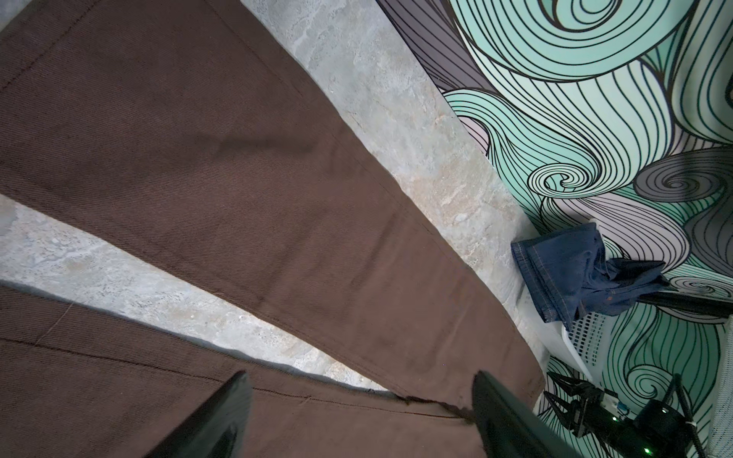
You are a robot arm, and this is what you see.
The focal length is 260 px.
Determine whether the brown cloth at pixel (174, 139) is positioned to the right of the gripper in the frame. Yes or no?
No
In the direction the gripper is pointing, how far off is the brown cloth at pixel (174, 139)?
Approx. 16 cm.
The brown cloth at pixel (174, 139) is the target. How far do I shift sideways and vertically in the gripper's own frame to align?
Left by 15 cm; up by 6 cm.
